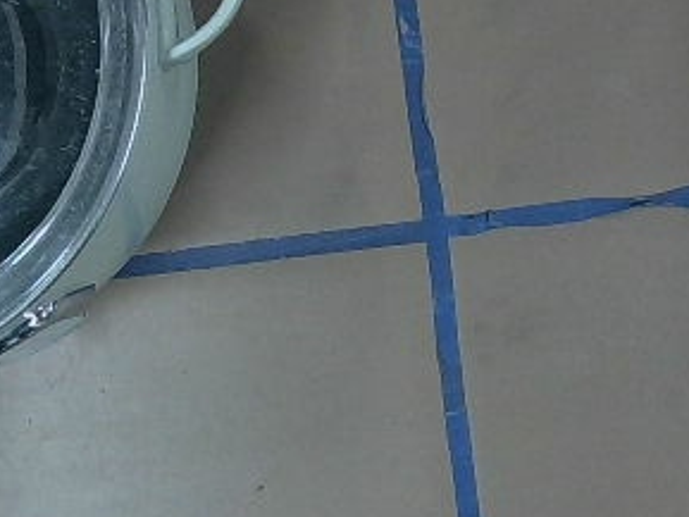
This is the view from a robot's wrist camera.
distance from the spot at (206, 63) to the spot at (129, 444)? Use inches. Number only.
7.1
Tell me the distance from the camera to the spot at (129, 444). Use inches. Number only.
20.2
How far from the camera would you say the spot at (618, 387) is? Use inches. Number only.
20.2
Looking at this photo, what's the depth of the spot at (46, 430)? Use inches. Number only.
20.2
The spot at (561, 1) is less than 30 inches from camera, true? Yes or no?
Yes
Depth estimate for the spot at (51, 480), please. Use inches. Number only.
20.3
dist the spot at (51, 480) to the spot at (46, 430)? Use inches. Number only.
0.9
